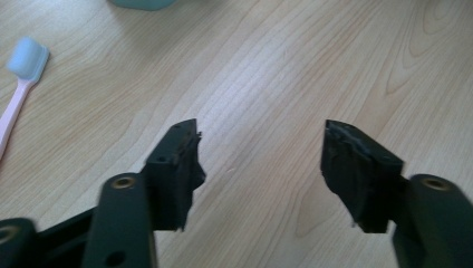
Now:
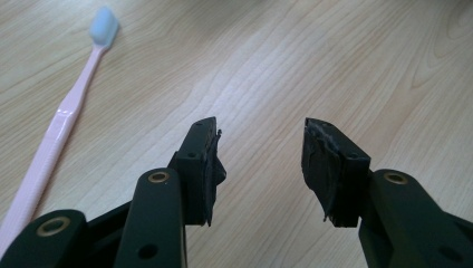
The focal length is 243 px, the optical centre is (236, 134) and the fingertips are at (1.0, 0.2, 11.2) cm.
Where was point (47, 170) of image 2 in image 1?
out of view
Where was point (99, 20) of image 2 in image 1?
[19, 53]
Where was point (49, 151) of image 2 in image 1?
out of view
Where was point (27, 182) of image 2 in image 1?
out of view
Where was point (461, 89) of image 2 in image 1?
[443, 91]
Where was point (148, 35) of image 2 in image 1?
[83, 62]
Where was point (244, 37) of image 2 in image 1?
[192, 55]
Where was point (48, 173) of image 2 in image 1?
out of view
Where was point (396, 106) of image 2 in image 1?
[369, 117]
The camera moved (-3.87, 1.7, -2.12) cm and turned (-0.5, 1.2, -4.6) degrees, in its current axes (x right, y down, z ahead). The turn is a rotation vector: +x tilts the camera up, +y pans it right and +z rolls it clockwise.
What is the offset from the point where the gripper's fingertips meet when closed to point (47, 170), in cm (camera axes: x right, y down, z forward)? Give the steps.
Same point in image 1: out of view, so can't triangulate
Depth: about 14.7 cm
Right of the camera: about -11.6 cm
Down from the camera: about 2.2 cm
Offset = (right, down, depth) - fingertips = (-11.6, 2.2, 14.7) - (1.0, 0.2, 11.2) = (-12.6, 2.0, 3.5) cm
Between the fingers? no
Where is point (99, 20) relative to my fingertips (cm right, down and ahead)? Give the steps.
Same point in image 1: (19, 53)
Lens distortion: small
With the camera's turn undone = (19, 53) rotated by (0.5, -1.2, 4.6) degrees = (16, 31)
Shift in x = 16 - 99 = -83 px
Pixels from centre = 16 - 236 = -220 px
Depth = (focal length * move right - pixels from centre * move ahead) / shift = (243 * (-3.87) - (-220) * (-2.12)) / (-83) = (-940.41 - 466.4) / (-83) = -1406.81 / (-83) = 16.9 cm
Right of the camera = (x - centre x) * depth / focal length = (99 - 236) * 16.9 / 243 = -9.5 cm
Down from the camera = (y - centre y) * depth / focal length = (20 - 134) * 16.9 / 243 = -7.9 cm
Offset = (right, down, depth) - fingertips = (-9.5, -7.9, 16.9) - (1.0, 0.2, 11.2) = (-10.5, -8.1, 5.7) cm
Between the fingers? no
